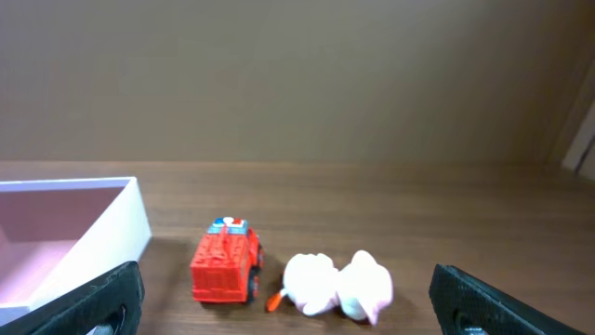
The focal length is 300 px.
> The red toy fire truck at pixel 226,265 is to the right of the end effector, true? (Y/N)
N
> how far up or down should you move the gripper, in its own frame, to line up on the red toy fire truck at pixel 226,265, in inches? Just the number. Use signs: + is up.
-4.9
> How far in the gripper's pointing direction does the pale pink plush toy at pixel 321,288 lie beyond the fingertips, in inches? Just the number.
5.6
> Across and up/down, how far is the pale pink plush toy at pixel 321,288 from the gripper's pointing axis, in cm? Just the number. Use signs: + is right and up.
[2.4, -15.5]
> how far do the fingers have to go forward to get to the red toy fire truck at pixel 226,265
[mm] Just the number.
138
